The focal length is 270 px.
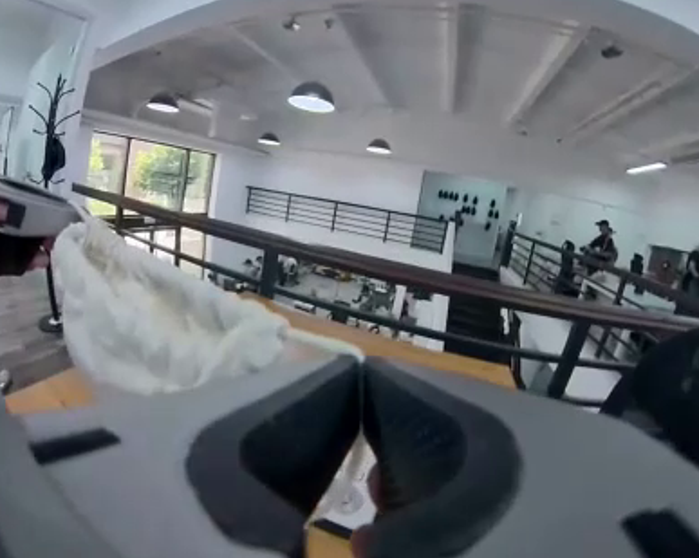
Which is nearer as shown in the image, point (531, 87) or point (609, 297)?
point (609, 297)

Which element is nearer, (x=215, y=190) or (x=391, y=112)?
(x=391, y=112)

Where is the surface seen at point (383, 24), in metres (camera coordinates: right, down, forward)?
(0.416, -3.327, 2.602)

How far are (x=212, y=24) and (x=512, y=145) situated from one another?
595.9 cm

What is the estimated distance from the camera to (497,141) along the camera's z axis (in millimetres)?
4926

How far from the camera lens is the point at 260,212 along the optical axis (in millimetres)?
7369

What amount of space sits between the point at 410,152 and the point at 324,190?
2.405m

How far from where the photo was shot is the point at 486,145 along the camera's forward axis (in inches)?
197.88

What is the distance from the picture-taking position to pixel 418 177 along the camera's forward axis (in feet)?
19.302

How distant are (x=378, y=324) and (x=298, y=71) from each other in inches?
202.83

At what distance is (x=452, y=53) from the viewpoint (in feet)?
9.560

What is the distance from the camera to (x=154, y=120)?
156.47 inches

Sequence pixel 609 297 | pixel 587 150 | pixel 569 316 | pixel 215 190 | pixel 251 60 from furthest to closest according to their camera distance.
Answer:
pixel 215 190 → pixel 587 150 → pixel 251 60 → pixel 609 297 → pixel 569 316

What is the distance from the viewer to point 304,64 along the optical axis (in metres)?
3.838

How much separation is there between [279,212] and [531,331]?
644.4 centimetres

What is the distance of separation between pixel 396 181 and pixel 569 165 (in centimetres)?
405.0

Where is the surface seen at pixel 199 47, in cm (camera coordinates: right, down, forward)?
(-259.2, -365.9, 318.4)

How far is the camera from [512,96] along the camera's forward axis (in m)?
3.820

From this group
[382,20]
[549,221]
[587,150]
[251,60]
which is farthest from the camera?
[549,221]

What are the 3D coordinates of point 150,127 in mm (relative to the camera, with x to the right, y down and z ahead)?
(-3827, -2663, 4001)

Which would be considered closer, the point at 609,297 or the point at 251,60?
the point at 609,297

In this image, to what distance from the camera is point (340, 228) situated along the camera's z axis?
682.1 cm

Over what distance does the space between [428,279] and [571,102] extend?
5072 mm
